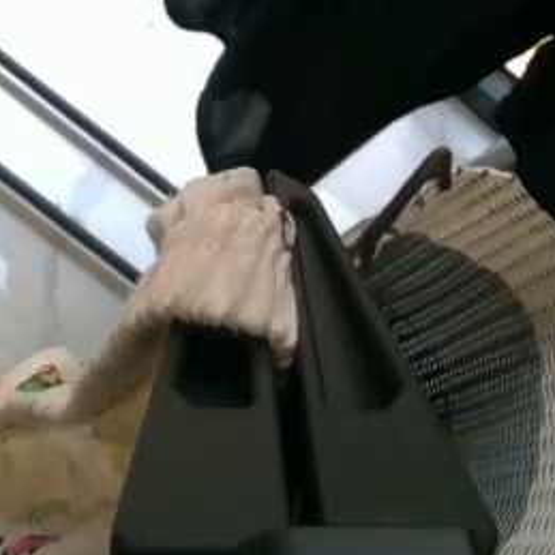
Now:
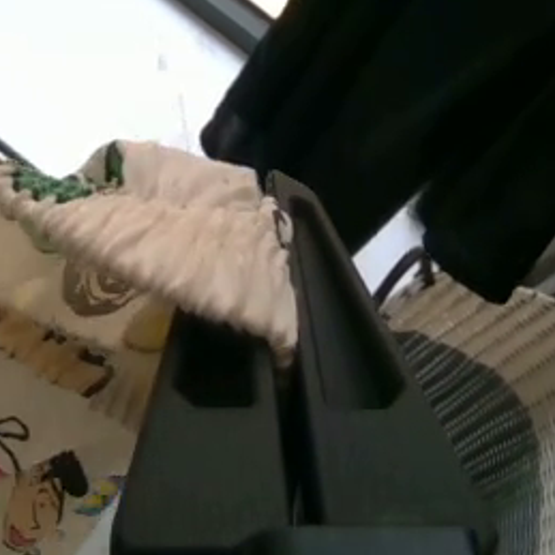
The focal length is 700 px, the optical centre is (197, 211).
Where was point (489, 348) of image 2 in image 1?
[496, 251]
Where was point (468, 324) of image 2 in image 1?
[476, 227]
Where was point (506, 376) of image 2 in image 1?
[511, 280]
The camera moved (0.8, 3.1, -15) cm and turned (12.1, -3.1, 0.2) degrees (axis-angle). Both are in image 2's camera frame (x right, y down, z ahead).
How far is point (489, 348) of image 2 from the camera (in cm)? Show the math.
Match in image 1: (496, 251)
Lens distortion: small
Without the rotation = (496, 251) rotated by (-12.1, 3.1, -0.2) degrees = (554, 405)
Parallax in x = 554 - 489 = 65 px
Pixels from centre = 554 - 197 = 357 px
Depth = (focal length * move right - pixels from centre * move ahead) / parallax = (700 * 0.8 - 357 * (-15)) / 65 = (560 - (-5355)) / 65 = 5915 / 65 = 91.0 cm
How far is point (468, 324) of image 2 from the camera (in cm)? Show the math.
Match in image 1: (476, 227)
Lens distortion: small
Without the rotation = (476, 227) rotated by (-12.1, 3.1, -0.2) degrees = (530, 379)
Parallax in x = 530 - 468 = 62 px
Pixels from centre = 530 - 197 = 333 px
Depth = (focal length * move right - pixels from centre * move ahead) / parallax = (700 * 0.8 - 333 * (-15)) / 62 = (560 - (-4995)) / 62 = 5555 / 62 = 89.6 cm
